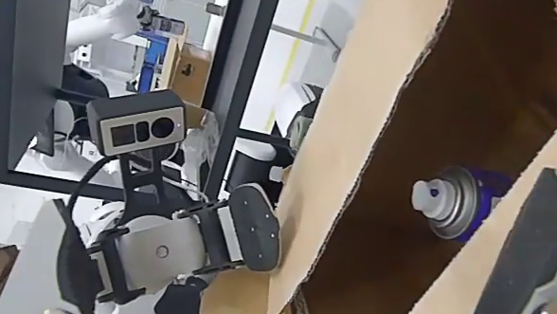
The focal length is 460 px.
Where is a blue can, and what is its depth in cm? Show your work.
Location: (448, 205)
Edge pixels: (429, 226), (476, 169)
Size in pixels = sqrt((476 - 429)^2 + (226 - 169)^2) = 74 px
Actual size ≈ 4.1 cm
Distance from the camera = focal length * actual size / size in pixels = 460 * 4.1 / 74 = 25.5 cm
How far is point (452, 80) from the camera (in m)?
0.284
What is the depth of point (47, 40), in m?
0.749
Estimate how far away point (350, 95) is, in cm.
27.3
